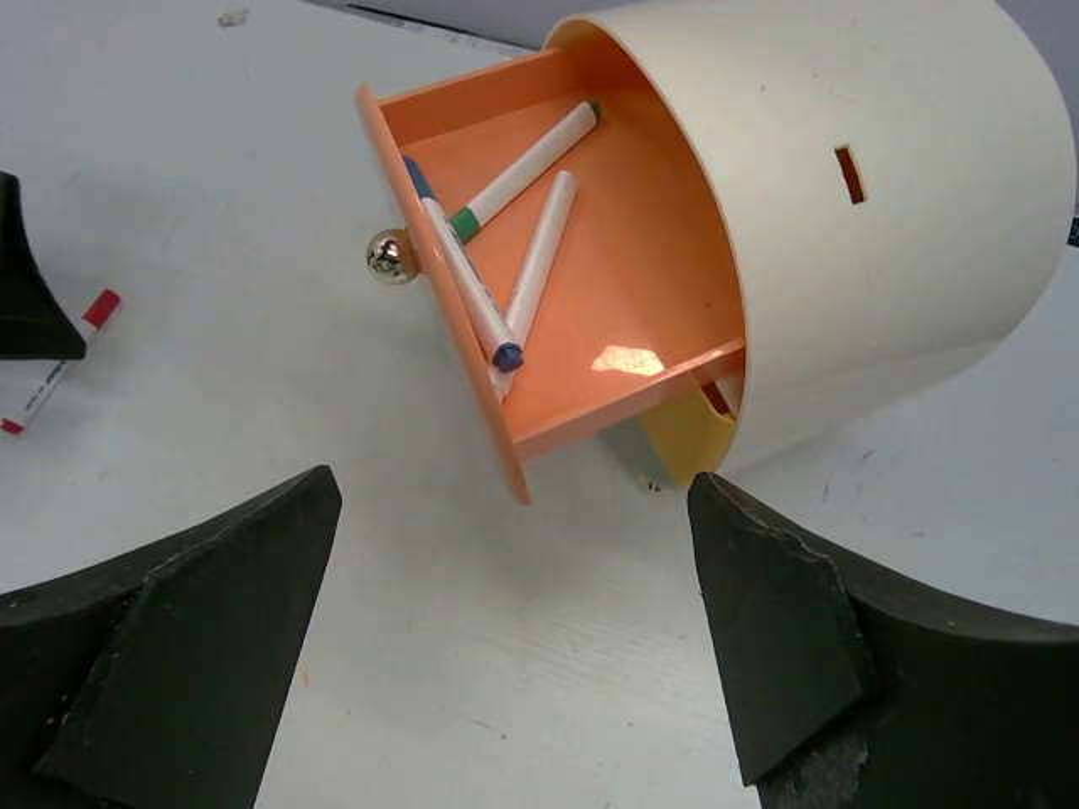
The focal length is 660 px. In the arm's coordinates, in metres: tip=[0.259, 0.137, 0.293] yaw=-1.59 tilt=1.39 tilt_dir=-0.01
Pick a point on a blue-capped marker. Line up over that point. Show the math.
Blue-capped marker: pixel (496, 337)
Where the gripper would land: (529, 664)
Gap right in the image ≈ -0.012 m
Gap up in the image ≈ 0.091 m
Image right, in the arm's axes = (cos(yaw), sin(yaw)) = (cos(-1.59), sin(-1.59)) = (-0.019, -1.000)
Image up, in the arm's axes = (-sin(yaw), cos(yaw)) = (1.000, -0.019)
Move = gap right * image right + gap up * image up = -0.012 * (-0.019, -1.000) + 0.091 * (1.000, -0.019) = (0.091, 0.010) m
Target = tip + move = (0.259, 0.137) + (0.091, 0.010) = (0.350, 0.147) m
Length of the move = sqrt(0.091^2 + 0.010^2) = 0.092 m
Already lined up (within 0.02 m)? 0.092 >= 0.02, so no
